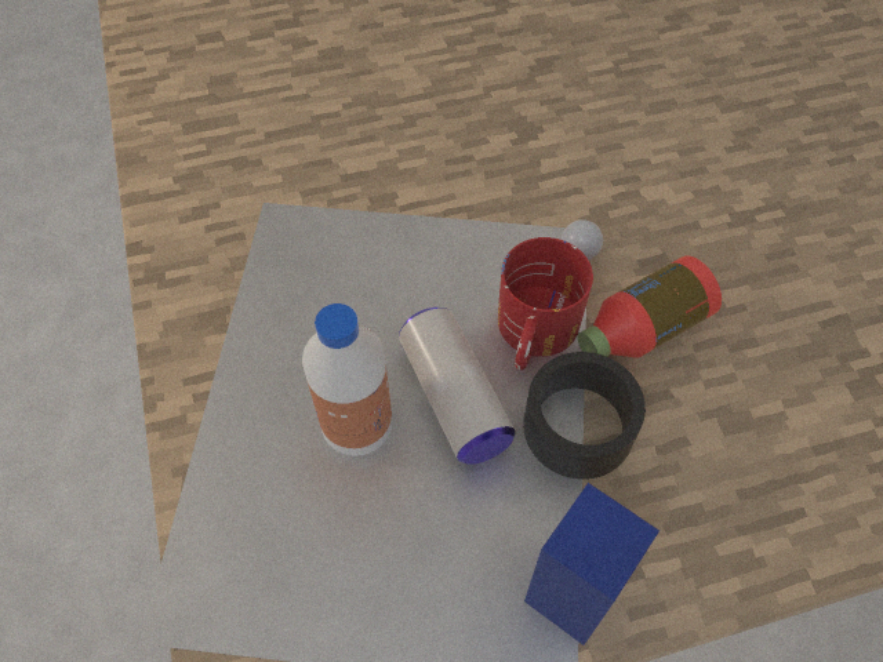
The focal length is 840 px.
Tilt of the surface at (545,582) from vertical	0 degrees
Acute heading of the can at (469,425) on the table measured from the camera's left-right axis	66 degrees
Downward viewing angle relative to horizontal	59 degrees
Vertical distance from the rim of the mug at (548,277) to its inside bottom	0.07 meters
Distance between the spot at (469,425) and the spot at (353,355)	0.12 meters
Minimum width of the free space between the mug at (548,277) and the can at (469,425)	0.03 meters
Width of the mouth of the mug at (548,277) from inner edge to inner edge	0.07 meters
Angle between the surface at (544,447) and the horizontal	89 degrees
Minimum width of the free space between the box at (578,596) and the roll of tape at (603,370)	0.06 meters
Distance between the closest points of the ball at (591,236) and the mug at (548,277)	0.03 meters
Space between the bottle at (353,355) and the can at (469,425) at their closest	0.03 meters
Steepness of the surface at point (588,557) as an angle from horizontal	0 degrees
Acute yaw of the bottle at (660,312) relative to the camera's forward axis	59 degrees
